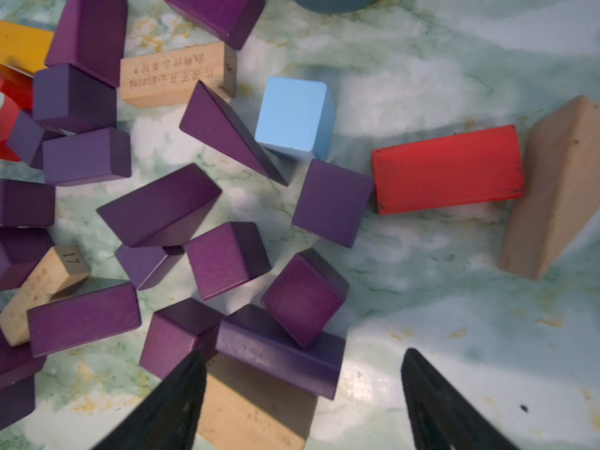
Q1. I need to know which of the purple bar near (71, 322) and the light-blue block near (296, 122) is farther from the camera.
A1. Between the purple bar near (71, 322) and the light-blue block near (296, 122), the more distant from the lens is the purple bar.

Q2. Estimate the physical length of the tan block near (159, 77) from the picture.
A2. Along its longest axis, the tan block near (159, 77) measures 7.6 cm.

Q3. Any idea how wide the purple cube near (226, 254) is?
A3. A grasp on the purple cube near (226, 254) requires a jaw opening of about 3.9 cm.

